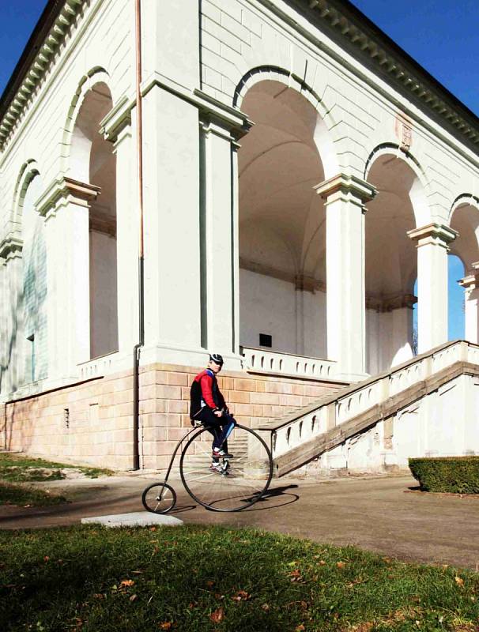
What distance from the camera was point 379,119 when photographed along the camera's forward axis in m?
20.1

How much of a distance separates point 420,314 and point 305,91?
936 centimetres

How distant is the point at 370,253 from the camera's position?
107 feet

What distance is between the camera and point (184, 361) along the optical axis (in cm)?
1280

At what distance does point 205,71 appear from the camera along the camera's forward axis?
14398 mm

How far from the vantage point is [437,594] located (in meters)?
3.36

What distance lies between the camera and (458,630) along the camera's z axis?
296 cm

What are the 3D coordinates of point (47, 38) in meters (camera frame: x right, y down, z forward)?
(-6.03, -8.74, 18.39)

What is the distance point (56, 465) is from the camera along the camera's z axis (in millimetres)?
13438

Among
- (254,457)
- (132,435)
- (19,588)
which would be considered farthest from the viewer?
(132,435)

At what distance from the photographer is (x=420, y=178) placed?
21938mm

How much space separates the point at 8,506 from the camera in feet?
25.1

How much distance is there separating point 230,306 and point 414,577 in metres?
10.8

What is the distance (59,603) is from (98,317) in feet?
62.9

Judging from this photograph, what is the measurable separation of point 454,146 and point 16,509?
22297 millimetres

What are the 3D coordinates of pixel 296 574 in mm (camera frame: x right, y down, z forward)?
(367, 1680, 3793)

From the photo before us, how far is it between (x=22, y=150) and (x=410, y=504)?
2014 centimetres

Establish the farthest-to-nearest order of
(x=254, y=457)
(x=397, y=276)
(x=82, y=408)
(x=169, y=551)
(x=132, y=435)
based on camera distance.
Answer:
(x=397, y=276) → (x=82, y=408) → (x=132, y=435) → (x=254, y=457) → (x=169, y=551)

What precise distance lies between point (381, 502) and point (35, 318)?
16.2m

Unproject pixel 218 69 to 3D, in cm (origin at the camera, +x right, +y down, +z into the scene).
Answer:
(-53, -622, 1473)

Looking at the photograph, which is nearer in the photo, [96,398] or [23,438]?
[96,398]

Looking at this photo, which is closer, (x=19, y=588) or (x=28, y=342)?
(x=19, y=588)

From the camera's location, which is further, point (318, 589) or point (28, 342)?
point (28, 342)
